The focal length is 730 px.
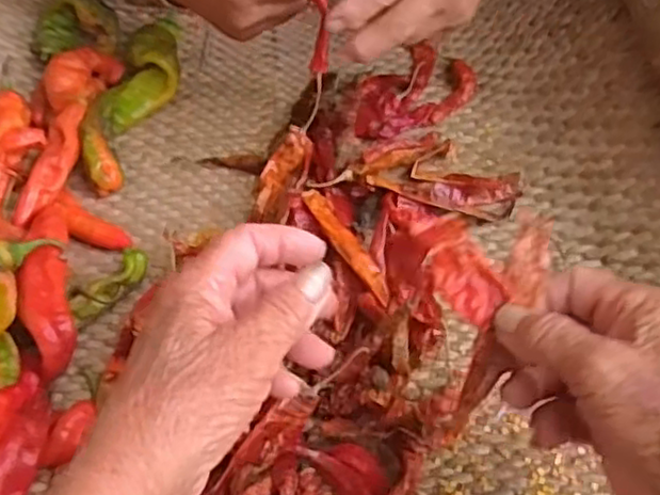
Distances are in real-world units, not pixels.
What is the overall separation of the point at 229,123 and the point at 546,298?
337 mm

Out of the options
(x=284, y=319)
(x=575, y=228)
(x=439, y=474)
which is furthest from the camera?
(x=575, y=228)

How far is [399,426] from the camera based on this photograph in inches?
15.22

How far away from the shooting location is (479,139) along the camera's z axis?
550mm

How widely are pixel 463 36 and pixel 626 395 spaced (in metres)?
0.43

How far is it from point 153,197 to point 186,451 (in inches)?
11.93

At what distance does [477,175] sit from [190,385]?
1.066 ft

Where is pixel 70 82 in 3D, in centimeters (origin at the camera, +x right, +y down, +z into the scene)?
(-19.5, -12.4, 55.2)

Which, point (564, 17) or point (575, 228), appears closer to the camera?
point (575, 228)

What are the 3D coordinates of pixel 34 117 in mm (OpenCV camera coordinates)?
(-227, -99, 563)

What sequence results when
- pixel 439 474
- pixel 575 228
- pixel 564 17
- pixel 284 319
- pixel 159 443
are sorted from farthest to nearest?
pixel 564 17 → pixel 575 228 → pixel 439 474 → pixel 284 319 → pixel 159 443

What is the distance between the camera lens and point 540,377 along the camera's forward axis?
1.043ft

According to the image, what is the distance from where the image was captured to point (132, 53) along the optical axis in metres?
0.58

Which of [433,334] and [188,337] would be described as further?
[433,334]

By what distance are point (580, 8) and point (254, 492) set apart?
419 millimetres

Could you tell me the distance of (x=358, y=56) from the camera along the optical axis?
0.44 m

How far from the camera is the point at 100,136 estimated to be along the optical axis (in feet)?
1.75

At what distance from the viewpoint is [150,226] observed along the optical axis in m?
0.51

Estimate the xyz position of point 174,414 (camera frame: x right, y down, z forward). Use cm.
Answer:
(-5.4, 5.8, 25.6)

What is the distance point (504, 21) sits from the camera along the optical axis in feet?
1.97

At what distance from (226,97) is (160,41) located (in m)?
0.07

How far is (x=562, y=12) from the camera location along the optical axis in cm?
55.8
